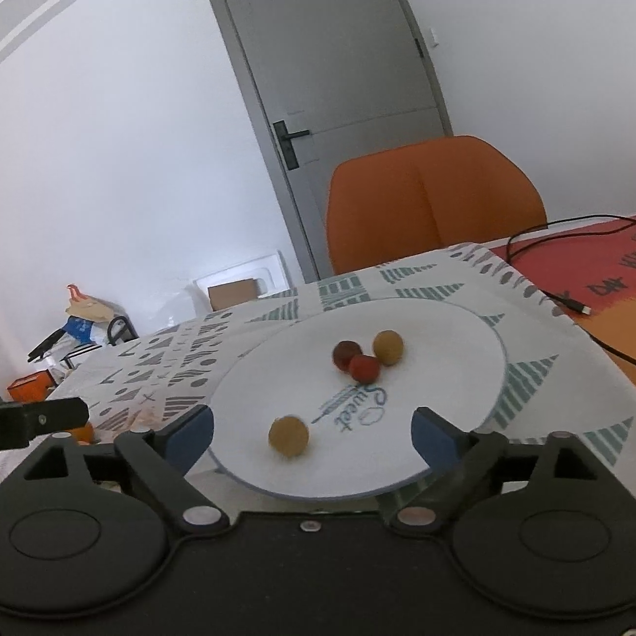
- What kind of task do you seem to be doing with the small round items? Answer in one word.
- Picking
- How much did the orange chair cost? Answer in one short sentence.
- I can't tell the chair's price from a photo.
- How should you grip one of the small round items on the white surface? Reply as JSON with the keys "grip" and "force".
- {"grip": "close both fingers evenly around its middle so it doesn't roll away", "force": "gentle"}
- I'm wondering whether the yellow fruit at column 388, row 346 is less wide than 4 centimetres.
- yes
